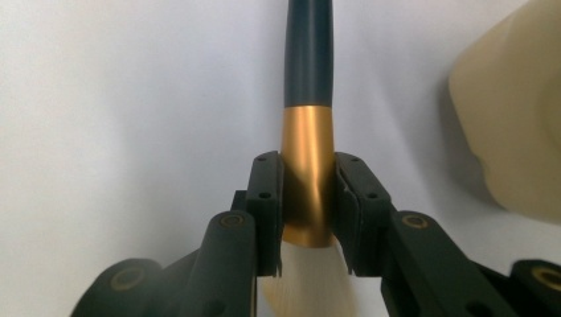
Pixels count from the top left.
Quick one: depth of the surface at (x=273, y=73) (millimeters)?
142 millimeters

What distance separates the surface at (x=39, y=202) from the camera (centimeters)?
14.5 centimeters

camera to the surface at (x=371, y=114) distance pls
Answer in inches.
5.5 inches

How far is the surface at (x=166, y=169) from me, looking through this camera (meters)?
0.143 meters

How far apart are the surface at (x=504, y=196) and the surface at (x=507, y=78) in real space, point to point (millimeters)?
55 millimeters

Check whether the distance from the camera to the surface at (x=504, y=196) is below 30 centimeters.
yep

